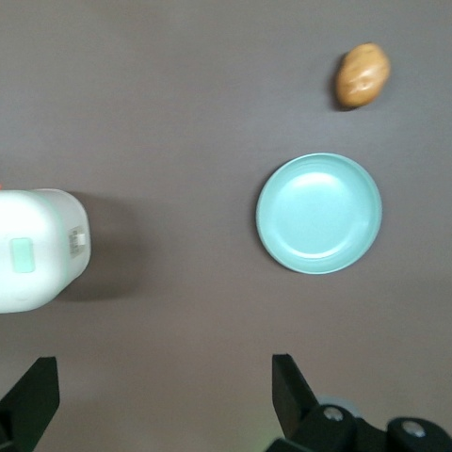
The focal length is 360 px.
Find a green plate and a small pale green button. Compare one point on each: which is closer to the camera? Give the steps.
Green plate: pixel (320, 202), depth ≈ 60.3 cm
Small pale green button: pixel (23, 258), depth ≈ 45.7 cm
Compare the depths: 45.7 < 60.3
Closer: small pale green button
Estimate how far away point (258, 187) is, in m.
0.612
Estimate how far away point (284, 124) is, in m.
0.596
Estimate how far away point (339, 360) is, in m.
0.646
